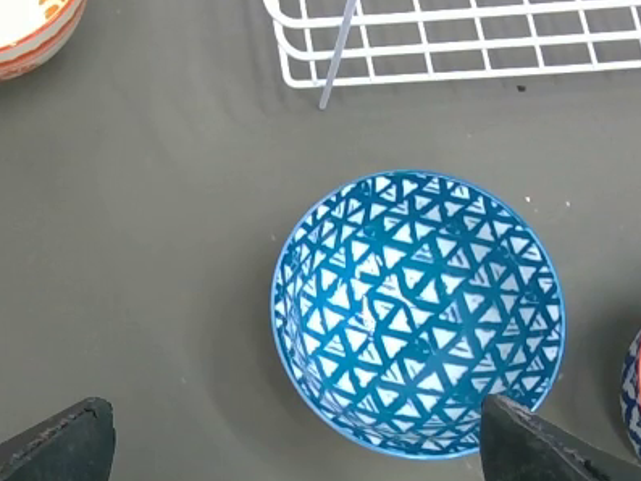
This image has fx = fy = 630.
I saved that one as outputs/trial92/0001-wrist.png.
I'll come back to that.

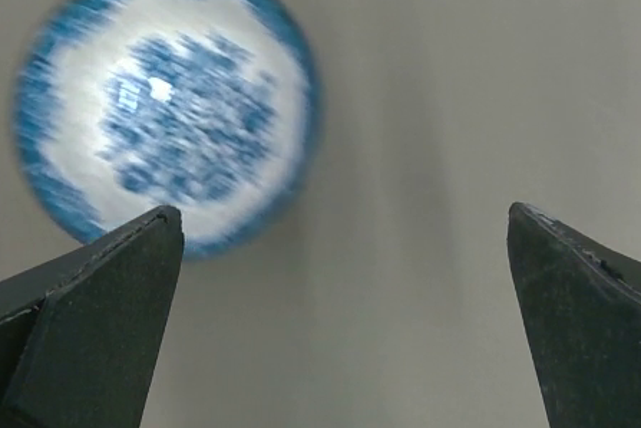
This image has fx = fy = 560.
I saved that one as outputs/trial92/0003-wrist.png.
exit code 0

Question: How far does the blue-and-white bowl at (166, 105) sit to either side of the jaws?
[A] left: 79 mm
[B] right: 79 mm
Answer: [A]

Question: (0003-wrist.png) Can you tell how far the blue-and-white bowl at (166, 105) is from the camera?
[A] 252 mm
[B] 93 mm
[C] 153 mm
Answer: [A]

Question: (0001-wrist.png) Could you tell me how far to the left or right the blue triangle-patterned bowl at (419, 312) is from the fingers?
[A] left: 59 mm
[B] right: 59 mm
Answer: [B]

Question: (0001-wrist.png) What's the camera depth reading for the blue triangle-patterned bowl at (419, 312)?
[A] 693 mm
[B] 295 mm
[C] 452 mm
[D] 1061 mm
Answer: [B]

